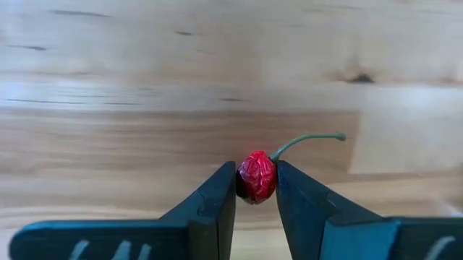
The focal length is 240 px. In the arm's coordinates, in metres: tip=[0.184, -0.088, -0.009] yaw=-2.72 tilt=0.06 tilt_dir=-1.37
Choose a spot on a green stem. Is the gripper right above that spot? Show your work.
Green stem: at (308, 136)
Where the gripper would land: (259, 170)
Error right in the image ≈ 0.025 m
Error up in the image ≈ 0.014 m
Image right, in the arm's axes = (cos(yaw), sin(yaw)) = (cos(-2.72), sin(-2.72)) = (-0.912, -0.409)
Image up, in the arm's axes = (-sin(yaw), cos(yaw)) = (0.409, -0.912)
Move = error right · image right + error up · image up = 0.025 · (-0.912, -0.409) + 0.014 · (0.409, -0.912) = (-0.017, -0.023) m
Target = tip + move = (0.184, -0.088) + (-0.017, -0.023) = (0.167, -0.111) m
Length of the move = √((-0.017)² + (-0.023)²) = 0.029 m
Lined up (within 0.02 m)? 0.029 ≥ 0.02, so no
